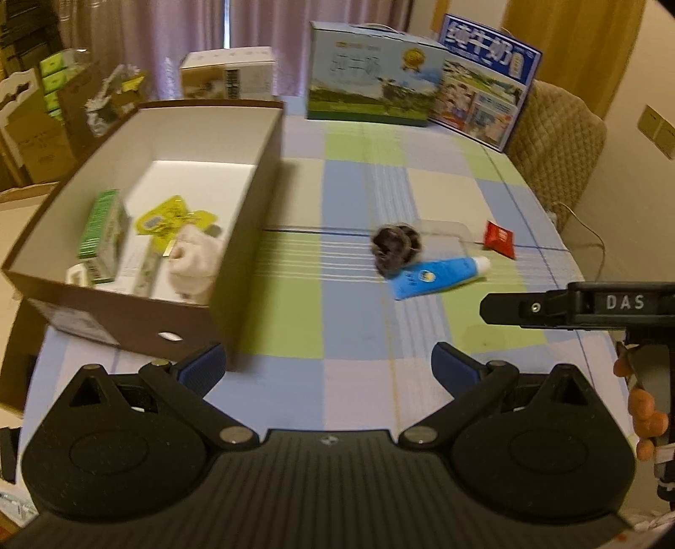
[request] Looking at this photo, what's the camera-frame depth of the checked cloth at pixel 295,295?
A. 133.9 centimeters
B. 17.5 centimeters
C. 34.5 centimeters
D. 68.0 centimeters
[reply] C.
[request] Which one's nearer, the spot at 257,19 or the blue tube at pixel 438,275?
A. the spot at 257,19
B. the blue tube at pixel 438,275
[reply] B.
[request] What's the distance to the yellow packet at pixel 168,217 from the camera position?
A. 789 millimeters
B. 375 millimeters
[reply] B.
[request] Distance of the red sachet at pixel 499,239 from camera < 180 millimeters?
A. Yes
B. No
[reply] B.
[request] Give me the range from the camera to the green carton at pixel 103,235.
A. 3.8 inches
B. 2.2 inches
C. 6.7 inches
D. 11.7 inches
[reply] D.
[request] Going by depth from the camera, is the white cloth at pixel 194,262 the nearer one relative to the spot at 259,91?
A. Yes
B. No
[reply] A.
